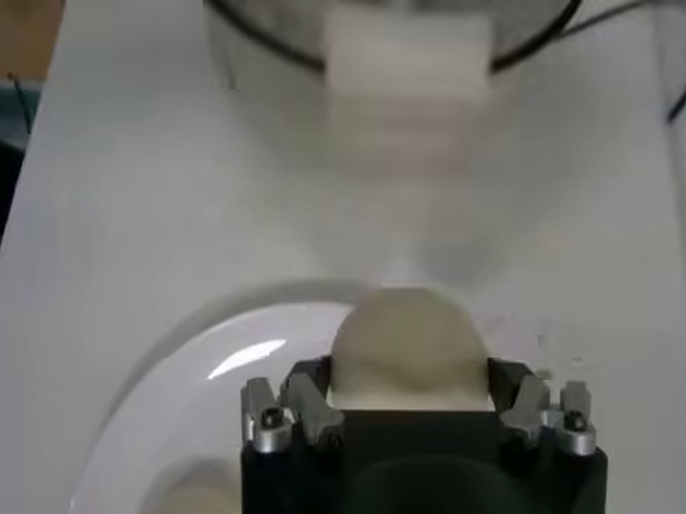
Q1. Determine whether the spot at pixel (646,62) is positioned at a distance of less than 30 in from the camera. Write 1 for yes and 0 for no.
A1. 1

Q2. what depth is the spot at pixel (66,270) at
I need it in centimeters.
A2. 38.8 cm

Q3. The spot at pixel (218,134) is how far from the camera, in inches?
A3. 16.8 in

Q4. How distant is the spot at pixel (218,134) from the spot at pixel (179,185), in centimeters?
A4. 5.7 cm

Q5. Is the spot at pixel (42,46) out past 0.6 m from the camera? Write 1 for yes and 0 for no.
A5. 1

